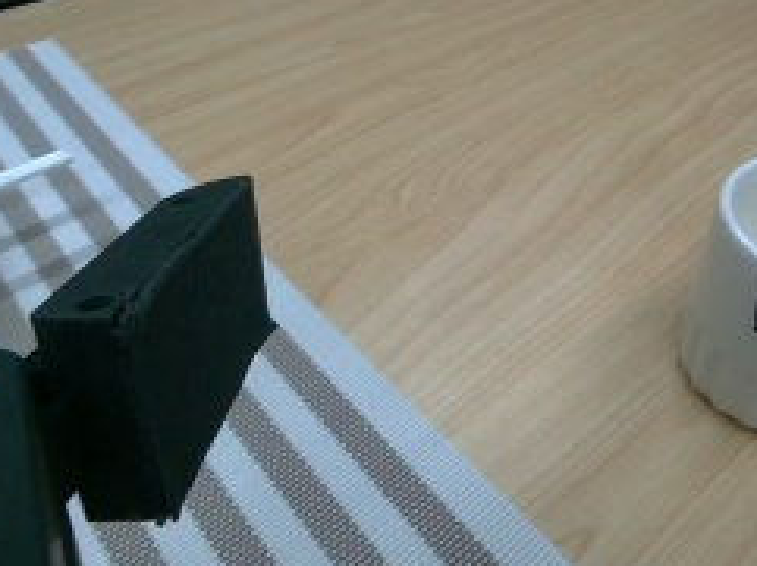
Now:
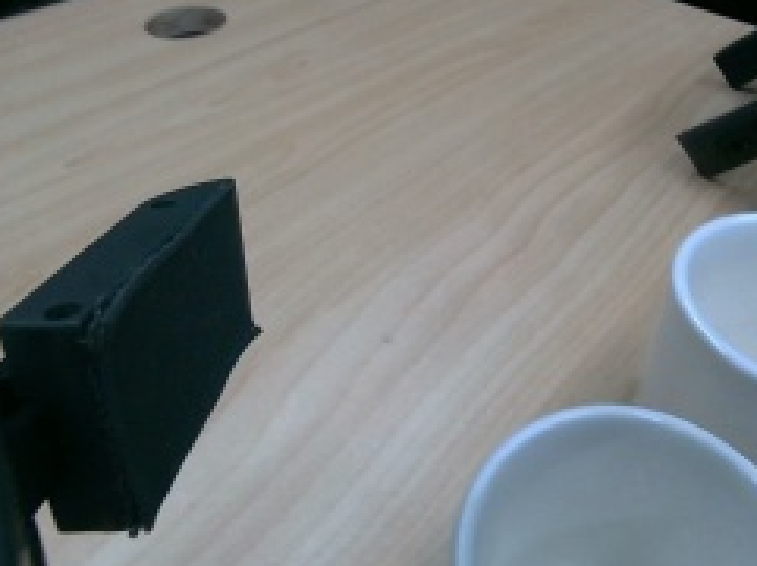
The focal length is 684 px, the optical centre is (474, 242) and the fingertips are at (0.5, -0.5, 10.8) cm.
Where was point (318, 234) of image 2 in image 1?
[534, 103]
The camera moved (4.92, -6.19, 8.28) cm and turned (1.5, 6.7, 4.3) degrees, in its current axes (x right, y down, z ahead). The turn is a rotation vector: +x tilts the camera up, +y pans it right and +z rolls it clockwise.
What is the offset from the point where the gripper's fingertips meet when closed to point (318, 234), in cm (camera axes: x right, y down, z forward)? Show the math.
Same point in image 1: (534, 103)
Lens distortion: small
With the camera's turn undone = (534, 103) rotated by (-1.5, -6.7, -4.3) degrees = (444, 121)
Shift in x = 444 − 318 = 126 px
Pixels from centre = 444 − 474 = -30 px
Depth = (focal length × move right − pixels from centre × move ahead) / shift = (684 × 4.92 − (-30) × 8.28) / 126 = (3365.28 − (-248.4)) / 126 = 3613.68 / 126 = 28.7 cm
Right of the camera = (x − centre x) × depth / focal length = (318 − 474) × 28.7 / 684 = -6.5 cm
Down from the camera = (y − centre y) × depth / focal length = (234 − 242) × 28.7 / 684 = -0.3 cm
From the fingertips = (right, down, depth) − fingertips = (-6.5, -0.3, 28.7) − (0.5, -0.5, 10.8) = (-7.0, 0.2, 17.9) cm
Between the fingers? no
